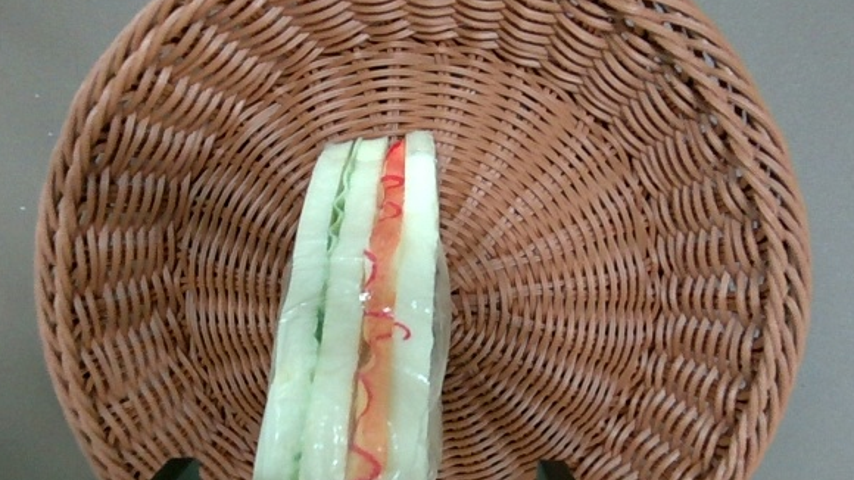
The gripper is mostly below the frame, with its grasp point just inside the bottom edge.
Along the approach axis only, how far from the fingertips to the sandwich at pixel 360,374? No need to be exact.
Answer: 1 cm.
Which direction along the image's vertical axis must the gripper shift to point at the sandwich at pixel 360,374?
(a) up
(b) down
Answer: a
